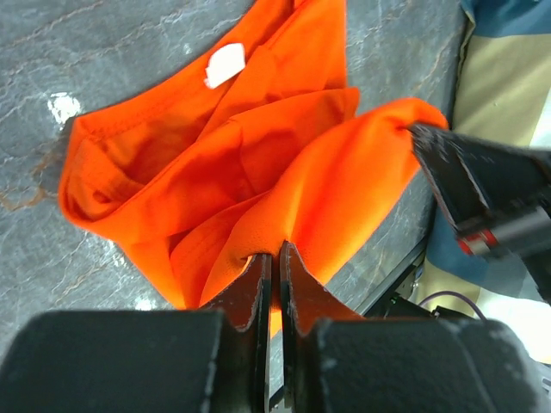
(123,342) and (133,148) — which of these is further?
(133,148)

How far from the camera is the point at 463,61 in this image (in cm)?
46.1

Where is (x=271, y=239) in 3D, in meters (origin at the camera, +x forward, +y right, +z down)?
(0.137, -0.004, 0.013)

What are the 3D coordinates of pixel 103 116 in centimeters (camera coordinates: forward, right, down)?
(15.7, -8.3, -4.3)

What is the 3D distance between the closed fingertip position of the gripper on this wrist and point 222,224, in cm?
5.1

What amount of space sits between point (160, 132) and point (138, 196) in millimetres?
37

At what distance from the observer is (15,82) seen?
0.132 metres

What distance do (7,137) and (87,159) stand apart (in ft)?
0.097

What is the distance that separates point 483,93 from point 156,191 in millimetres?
452

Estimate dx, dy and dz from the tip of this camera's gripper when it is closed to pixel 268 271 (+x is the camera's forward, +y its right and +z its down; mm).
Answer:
(-44, -2, 1)

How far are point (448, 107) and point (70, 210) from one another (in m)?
0.504

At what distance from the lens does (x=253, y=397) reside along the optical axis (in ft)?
0.202

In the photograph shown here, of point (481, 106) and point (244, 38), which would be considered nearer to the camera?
point (244, 38)

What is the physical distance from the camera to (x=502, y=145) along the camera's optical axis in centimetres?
20.8

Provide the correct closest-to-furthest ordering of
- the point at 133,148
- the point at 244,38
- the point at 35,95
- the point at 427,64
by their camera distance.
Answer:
the point at 35,95
the point at 133,148
the point at 244,38
the point at 427,64

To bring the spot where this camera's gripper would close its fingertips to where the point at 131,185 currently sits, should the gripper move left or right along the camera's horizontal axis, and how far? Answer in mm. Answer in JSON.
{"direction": "left", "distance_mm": 73}

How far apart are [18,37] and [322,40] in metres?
0.177

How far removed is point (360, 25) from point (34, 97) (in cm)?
24.6

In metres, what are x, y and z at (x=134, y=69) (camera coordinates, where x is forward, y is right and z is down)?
(0.163, -0.071, -0.067)

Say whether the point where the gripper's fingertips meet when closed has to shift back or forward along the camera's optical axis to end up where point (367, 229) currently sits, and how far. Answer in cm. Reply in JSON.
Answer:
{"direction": "forward", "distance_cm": 5.3}

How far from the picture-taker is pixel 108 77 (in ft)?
0.509

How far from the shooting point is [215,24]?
0.186 m

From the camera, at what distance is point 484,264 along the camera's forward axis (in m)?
0.518

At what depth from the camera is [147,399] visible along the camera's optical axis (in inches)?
1.13

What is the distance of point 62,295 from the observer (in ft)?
0.559

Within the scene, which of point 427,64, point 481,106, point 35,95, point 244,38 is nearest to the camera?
point 35,95

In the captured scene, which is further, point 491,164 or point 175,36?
point 491,164
